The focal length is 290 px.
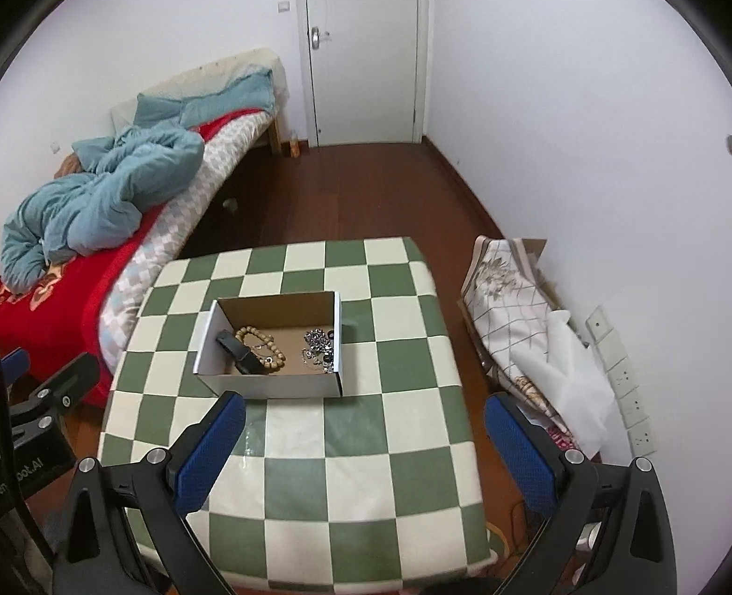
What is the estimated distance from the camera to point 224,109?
4.890 feet

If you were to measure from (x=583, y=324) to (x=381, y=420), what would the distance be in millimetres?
755

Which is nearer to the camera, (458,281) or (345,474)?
(345,474)

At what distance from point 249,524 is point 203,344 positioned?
236mm

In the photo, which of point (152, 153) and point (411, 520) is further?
point (152, 153)

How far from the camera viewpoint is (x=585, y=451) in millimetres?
482

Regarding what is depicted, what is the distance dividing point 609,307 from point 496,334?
0.361 meters

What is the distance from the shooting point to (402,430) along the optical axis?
33.0cm

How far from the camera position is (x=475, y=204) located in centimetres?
144.9

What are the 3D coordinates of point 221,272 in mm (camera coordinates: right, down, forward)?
(-289, -53, 524)

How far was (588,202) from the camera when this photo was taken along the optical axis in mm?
636

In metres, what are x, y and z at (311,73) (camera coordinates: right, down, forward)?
(-0.410, -1.715, 1.685)

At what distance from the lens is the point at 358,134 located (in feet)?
7.064

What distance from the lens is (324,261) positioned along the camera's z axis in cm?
53.4

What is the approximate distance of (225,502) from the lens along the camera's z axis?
0.844 feet

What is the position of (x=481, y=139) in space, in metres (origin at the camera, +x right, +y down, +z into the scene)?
(0.598, -0.830, 1.260)

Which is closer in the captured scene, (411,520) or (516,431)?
(516,431)

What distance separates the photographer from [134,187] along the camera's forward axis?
50.0 centimetres

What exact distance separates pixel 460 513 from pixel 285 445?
231mm

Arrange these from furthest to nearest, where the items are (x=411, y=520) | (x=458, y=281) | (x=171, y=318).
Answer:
(x=458, y=281) > (x=171, y=318) > (x=411, y=520)

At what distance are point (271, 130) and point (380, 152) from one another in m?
0.896

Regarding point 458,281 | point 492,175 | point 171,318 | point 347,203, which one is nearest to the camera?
point 171,318

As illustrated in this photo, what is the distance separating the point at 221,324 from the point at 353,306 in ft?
0.683
